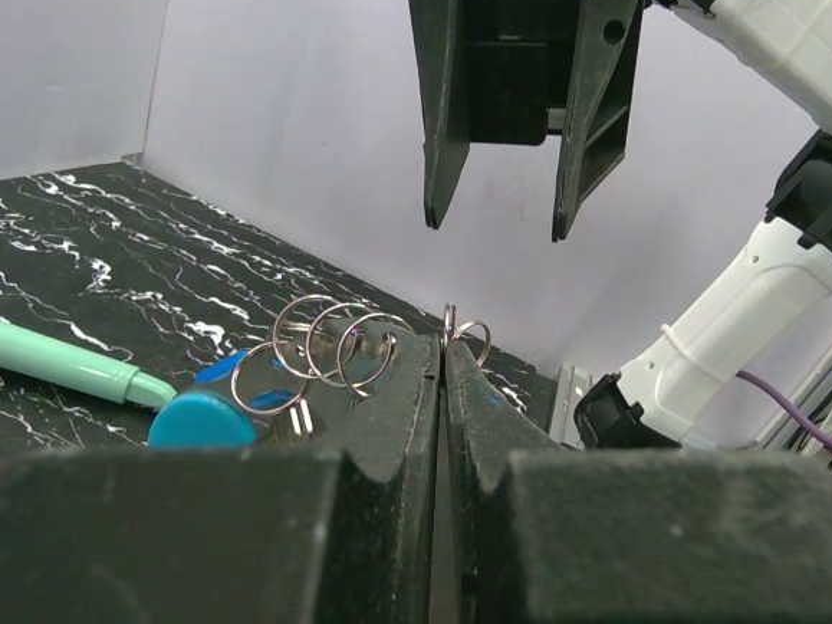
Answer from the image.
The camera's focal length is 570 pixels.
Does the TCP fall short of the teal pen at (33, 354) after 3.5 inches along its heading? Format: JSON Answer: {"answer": true}
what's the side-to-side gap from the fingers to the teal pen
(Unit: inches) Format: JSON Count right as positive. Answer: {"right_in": -12.8}
